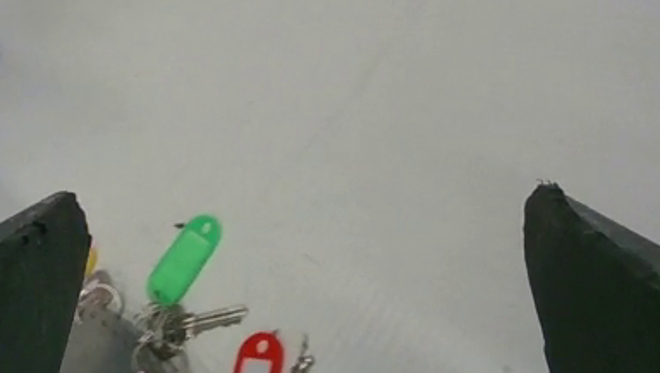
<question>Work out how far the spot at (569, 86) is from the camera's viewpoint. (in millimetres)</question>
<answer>About 312 millimetres.</answer>
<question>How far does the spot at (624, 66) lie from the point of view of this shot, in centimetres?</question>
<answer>It's 30.5 centimetres away.</answer>
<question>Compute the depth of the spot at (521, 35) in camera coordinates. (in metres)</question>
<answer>About 0.330 metres from the camera.</answer>
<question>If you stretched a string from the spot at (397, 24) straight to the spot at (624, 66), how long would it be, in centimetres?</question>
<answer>Around 10.9 centimetres.</answer>
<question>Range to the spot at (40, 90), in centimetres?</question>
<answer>The spot at (40, 90) sits about 46.1 centimetres away.</answer>
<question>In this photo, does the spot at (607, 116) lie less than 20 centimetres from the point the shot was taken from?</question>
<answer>No.</answer>
